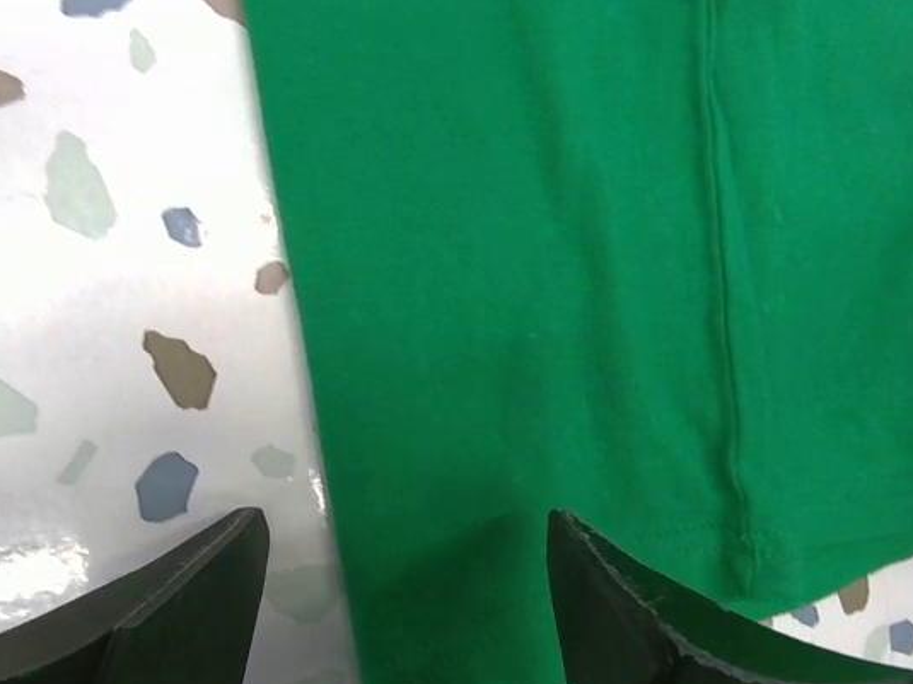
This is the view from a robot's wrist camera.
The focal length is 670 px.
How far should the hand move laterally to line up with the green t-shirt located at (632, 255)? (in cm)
Right by 6.0 cm.

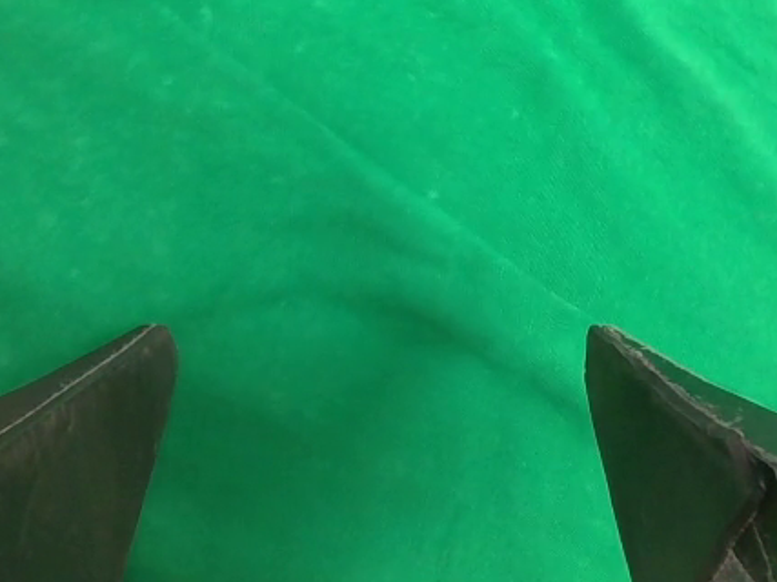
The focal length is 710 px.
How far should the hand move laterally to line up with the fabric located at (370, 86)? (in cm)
Left by 0.3 cm.

